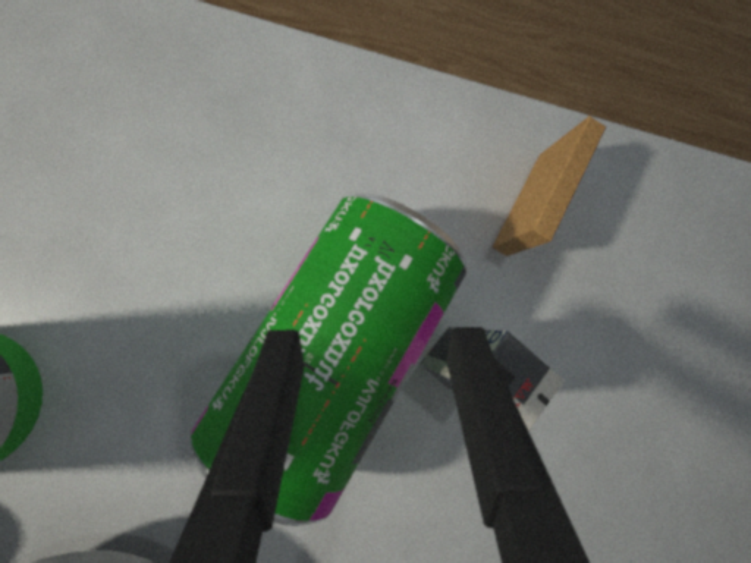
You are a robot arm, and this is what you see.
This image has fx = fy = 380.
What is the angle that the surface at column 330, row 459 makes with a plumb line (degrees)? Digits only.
58

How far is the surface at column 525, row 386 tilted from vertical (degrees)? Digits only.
90

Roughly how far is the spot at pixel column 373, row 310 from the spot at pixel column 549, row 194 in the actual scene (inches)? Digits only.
4.1

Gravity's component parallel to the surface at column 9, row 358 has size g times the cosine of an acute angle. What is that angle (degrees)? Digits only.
1

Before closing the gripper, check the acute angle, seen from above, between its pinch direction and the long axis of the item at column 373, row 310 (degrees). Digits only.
58

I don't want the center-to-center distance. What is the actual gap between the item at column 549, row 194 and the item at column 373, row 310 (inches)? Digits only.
1.4

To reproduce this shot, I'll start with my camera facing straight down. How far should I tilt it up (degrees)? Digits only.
9

